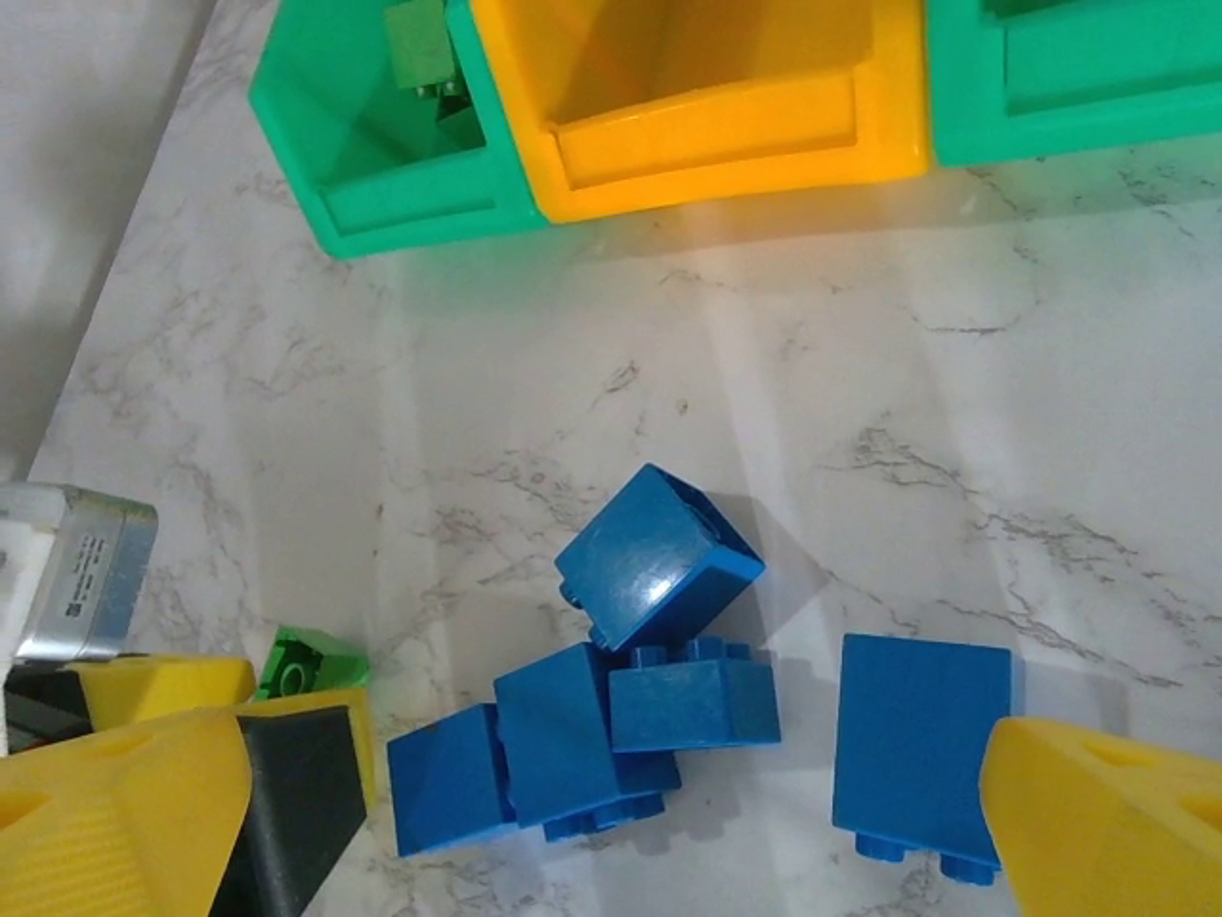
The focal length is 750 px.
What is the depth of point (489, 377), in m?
0.284
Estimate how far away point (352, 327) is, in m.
0.342
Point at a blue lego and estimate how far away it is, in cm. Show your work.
Pixel: (659, 562)
Edges: (599, 514), (703, 626)
Apparent size = √((703 - 599)² + (626 - 514)²) = 153 px
Physical size ≈ 4.1 cm
Distance = focal length × physical size / apparent size = 750 × 4.1 / 153 = 20.1 cm
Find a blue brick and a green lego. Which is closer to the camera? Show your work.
Blue brick: at (711, 698), depth ≈ 16.9 cm
Green lego: at (308, 660), depth ≈ 26.5 cm
Compare the depths: 16.9 < 26.5
Answer: blue brick
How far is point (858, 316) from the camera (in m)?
0.210
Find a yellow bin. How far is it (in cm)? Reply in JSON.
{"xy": [634, 125], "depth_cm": 21.3}
